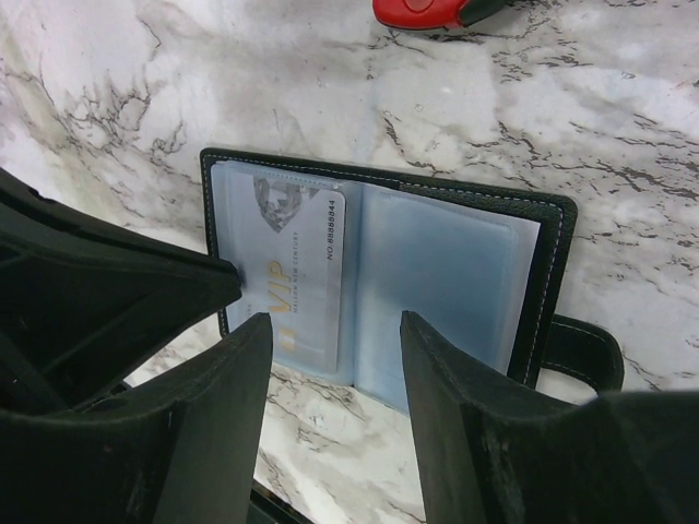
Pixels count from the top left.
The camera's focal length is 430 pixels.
Distance the end effector must still advance to come level with the greyish credit card at [287, 223]?

about 4.5 cm

How far is the strap at [583, 352] from where the picture was taken?

about 14.3 cm

Robot, how far forward along the gripper's axis is the card holder at [466, 255] from your fingertips?

about 0.9 cm

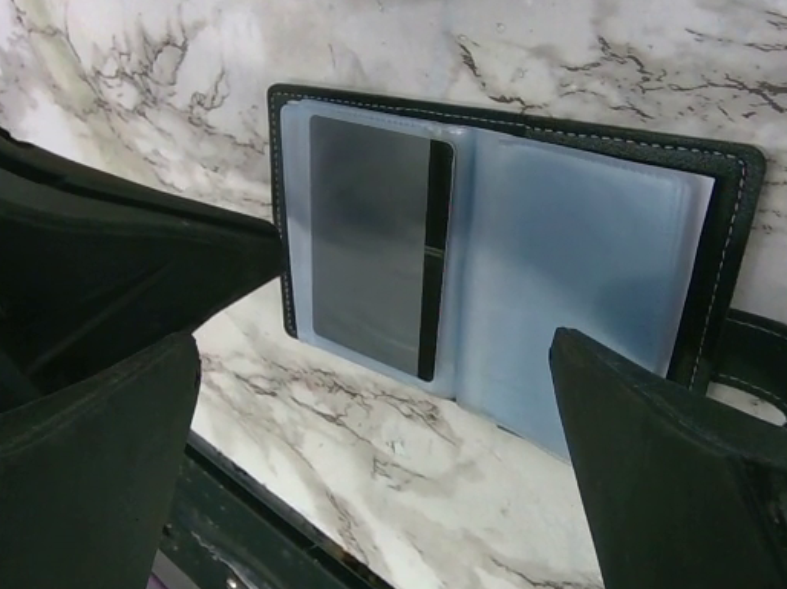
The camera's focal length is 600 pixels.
Distance the end effector must still advance to come level with the card holder at [599, 230]?

about 2.4 cm

How far is the strap at [766, 358] from where the picture was taken?

about 14.7 cm

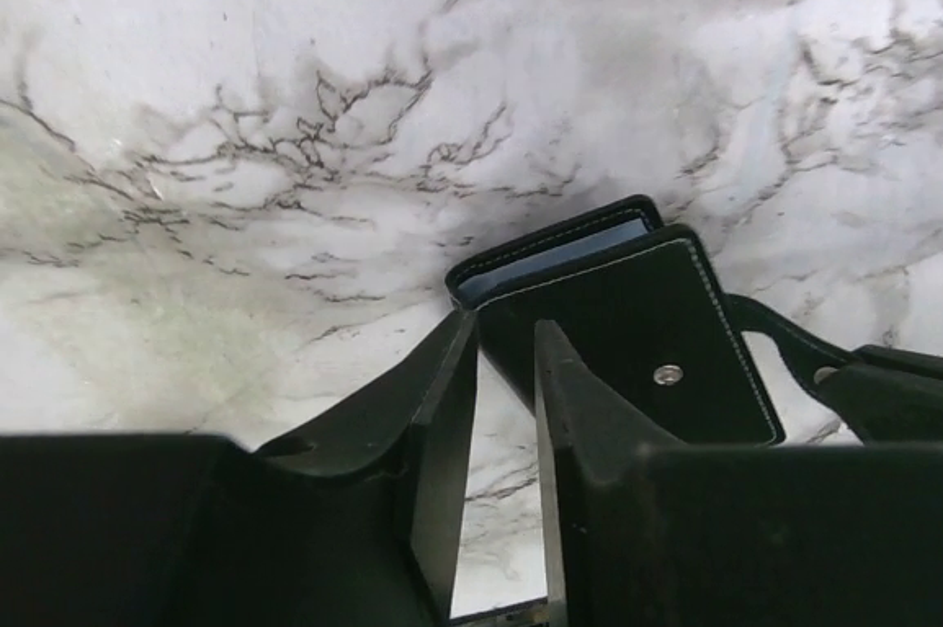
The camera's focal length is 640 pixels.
Distance the end effector must still advance to come level with the card holder at [626, 283]?

about 2.4 cm

